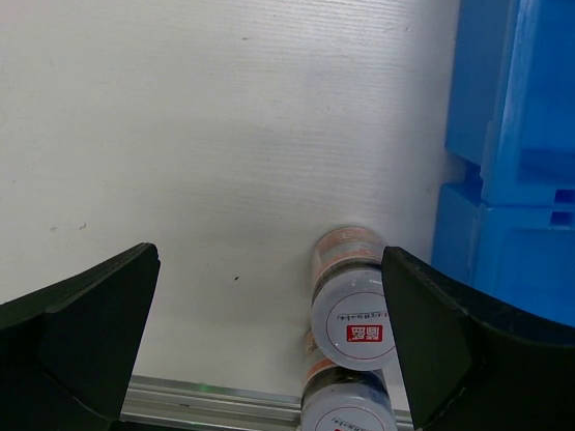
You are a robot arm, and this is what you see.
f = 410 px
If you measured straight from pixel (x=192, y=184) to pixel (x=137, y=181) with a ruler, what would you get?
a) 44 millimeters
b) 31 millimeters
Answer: a
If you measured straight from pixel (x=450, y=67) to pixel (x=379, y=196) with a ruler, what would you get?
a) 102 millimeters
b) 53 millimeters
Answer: a
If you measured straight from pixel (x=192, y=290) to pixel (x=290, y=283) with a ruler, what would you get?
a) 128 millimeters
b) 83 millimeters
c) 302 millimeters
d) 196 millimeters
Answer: b
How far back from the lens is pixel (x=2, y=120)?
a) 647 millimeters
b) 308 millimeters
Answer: b
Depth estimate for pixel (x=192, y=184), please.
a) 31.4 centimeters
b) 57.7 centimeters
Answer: a
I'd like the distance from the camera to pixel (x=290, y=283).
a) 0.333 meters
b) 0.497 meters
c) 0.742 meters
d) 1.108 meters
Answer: a
